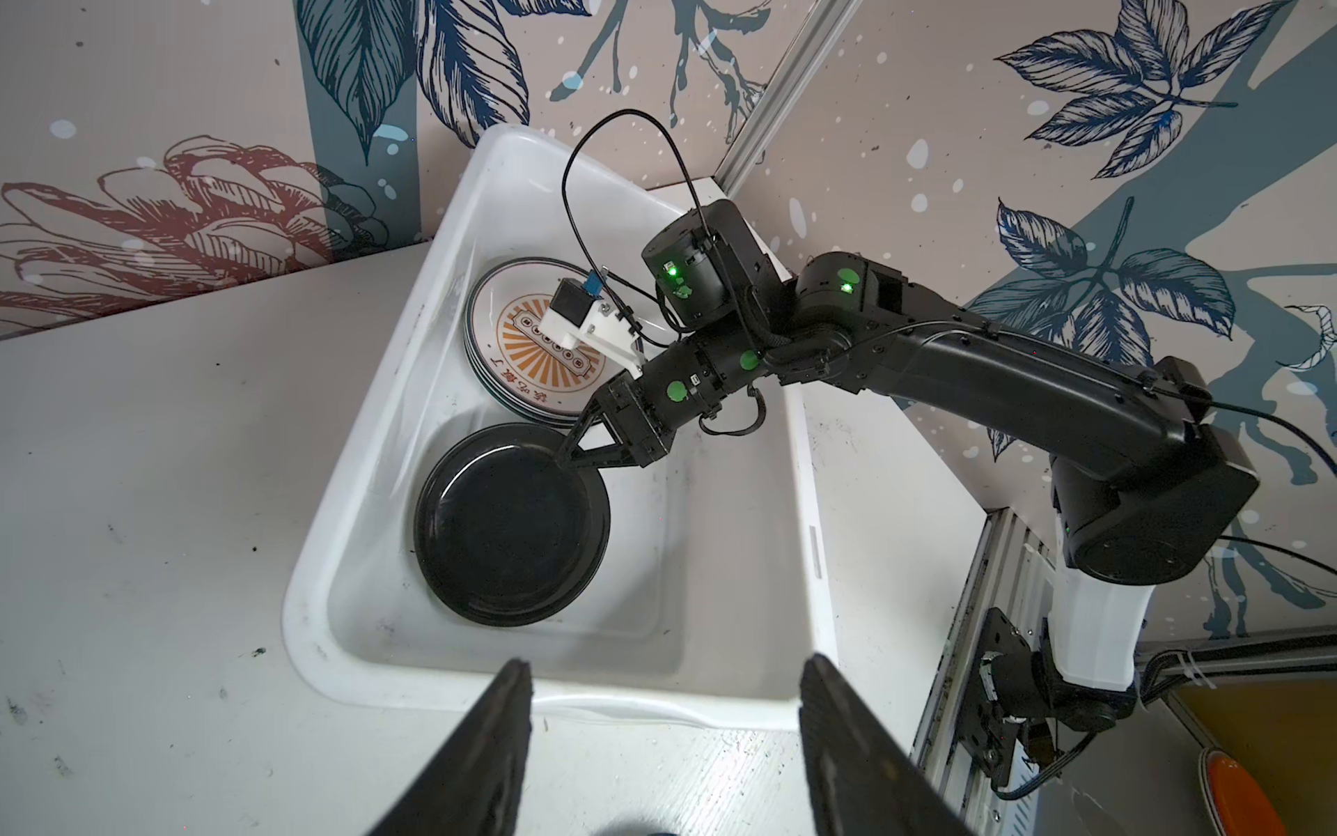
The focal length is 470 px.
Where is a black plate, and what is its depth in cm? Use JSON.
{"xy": [508, 517], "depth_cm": 39.2}
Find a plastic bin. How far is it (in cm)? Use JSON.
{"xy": [689, 634], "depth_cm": 42.6}
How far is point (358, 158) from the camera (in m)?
0.405
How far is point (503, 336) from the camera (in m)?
0.456
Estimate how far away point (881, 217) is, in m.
0.732
